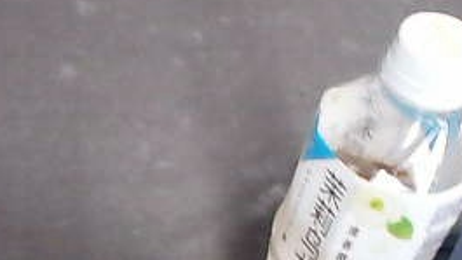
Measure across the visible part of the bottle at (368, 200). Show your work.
Actual size: about 5.9 cm
Endpoints: (294, 171), (446, 231)
Size in the image = sqrt((446 - 294)^2 + (231 - 171)^2) = 163 px
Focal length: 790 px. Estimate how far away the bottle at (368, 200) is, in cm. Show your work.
Distance = focal length * actual size / size in the image = 790 * 5.9 / 163 = 28.6 cm
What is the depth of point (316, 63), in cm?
56.1
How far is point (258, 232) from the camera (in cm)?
45.0
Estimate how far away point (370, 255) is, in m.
0.282
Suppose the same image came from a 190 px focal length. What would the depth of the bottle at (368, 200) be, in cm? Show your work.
Distance = focal length * actual size / size in the image = 190 * 5.9 / 163 = 6.9 cm
